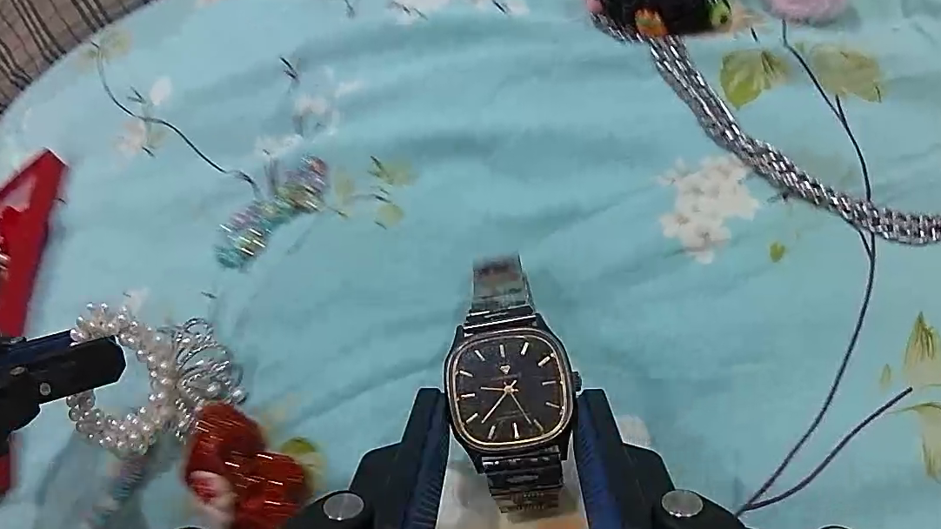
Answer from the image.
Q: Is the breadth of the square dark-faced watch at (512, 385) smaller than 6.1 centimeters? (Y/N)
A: Y
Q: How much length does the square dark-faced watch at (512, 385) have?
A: 6.8 centimeters
